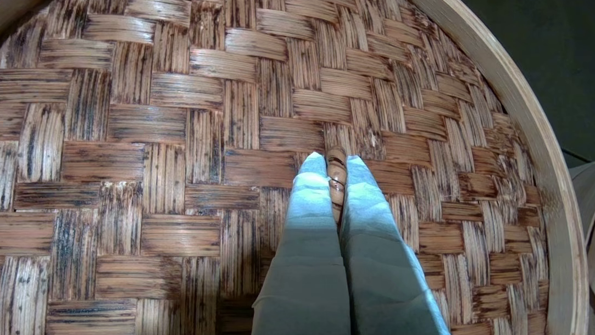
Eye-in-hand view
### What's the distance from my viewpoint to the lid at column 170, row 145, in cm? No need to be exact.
Close to 12 cm.

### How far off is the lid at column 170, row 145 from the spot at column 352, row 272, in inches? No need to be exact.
Around 3 in, point to point.

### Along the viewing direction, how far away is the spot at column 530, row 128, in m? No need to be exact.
I'd estimate 0.18 m.

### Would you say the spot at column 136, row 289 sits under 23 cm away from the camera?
yes

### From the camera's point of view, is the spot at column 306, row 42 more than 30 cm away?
no

